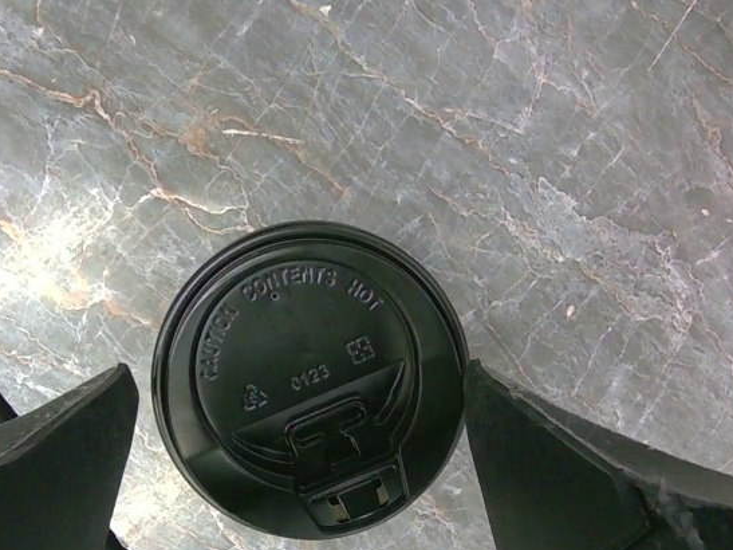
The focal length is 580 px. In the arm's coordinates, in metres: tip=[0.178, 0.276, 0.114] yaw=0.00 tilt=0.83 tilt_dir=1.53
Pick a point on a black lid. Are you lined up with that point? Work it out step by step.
Black lid: at (308, 358)
Going straight down, the gripper lands at: (297, 377)
Gap right in the image ~ 0.003 m
Gap up in the image ~ 0.004 m
Image right, in the arm's axes = (cos(yaw), sin(yaw)) = (cos(0.00), sin(0.00)) = (1.000, 0.000)
Image up, in the arm's axes = (-sin(yaw), cos(yaw)) = (0.000, 1.000)
Move = gap right * image right + gap up * image up = 0.003 * (1.000, 0.000) + 0.004 * (0.000, 1.000) = (0.003, 0.004) m
New position = tip + move = (0.178, 0.276) + (0.003, 0.004) = (0.181, 0.280) m
Distance to move = sqrt(0.003**2 + 0.004**2) = 0.005 m
Lined up (within 0.02 m)? 0.005 < 0.02, so yes
